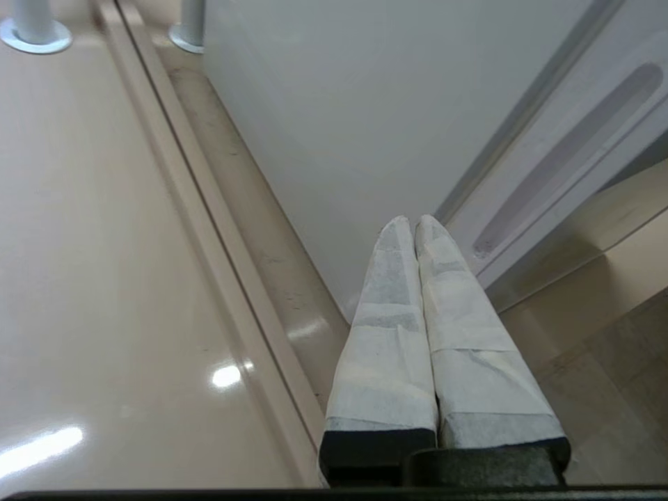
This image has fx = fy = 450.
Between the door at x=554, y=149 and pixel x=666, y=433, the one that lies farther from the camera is pixel x=666, y=433.
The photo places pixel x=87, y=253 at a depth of 37.8 cm.
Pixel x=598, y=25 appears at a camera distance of 15.1 cm.
